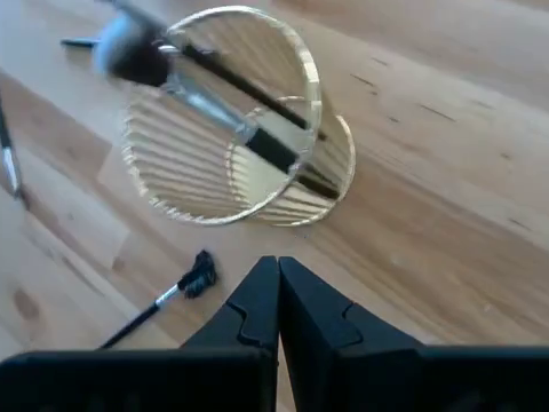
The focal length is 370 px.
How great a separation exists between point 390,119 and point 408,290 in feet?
0.30

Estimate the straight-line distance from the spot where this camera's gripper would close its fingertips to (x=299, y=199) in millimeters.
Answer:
112

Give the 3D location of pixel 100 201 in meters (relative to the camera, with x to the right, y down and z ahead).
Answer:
(-0.131, -0.003, 0.268)

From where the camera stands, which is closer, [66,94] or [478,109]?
[478,109]

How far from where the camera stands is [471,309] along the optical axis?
0.627 ft

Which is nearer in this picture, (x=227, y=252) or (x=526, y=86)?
(x=526, y=86)

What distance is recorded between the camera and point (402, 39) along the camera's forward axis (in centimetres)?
20.8

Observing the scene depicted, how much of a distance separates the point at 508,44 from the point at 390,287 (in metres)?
0.14

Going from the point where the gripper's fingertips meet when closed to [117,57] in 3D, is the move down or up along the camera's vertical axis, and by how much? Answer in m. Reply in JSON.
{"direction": "up", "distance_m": 0.070}

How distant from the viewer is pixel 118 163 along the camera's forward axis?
0.26 m

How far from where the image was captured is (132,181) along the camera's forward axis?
0.26 meters

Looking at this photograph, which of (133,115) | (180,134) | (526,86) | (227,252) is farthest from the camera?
(227,252)

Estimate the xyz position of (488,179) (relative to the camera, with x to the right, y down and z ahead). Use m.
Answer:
(0.106, -0.013, 0.192)

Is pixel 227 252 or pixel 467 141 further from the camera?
pixel 227 252

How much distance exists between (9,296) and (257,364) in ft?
1.13

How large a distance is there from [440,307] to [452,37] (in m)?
0.14

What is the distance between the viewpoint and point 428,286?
19.8 cm

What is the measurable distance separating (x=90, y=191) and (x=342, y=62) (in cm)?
20.0

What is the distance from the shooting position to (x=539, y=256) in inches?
7.25

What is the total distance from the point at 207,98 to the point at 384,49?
0.378 ft

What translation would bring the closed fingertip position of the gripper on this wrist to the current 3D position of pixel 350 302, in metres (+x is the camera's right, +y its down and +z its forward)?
(0.013, 0.001, -0.033)

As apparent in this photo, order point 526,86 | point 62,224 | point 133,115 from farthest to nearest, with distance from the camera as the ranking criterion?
point 62,224 > point 526,86 > point 133,115

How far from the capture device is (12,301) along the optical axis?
29.1 centimetres

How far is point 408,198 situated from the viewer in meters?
0.20

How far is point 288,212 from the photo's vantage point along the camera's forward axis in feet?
0.72

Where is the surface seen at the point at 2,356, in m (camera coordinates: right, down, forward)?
(-0.226, 0.125, 0.290)

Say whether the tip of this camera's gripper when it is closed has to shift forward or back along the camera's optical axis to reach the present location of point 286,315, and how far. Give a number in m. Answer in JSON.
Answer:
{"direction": "back", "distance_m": 0.021}
